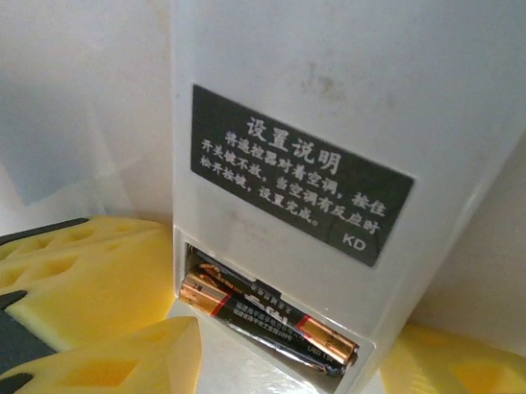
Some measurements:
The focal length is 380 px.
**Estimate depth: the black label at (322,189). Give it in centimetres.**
About 5.5 cm

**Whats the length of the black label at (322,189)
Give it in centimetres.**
About 3.6 cm

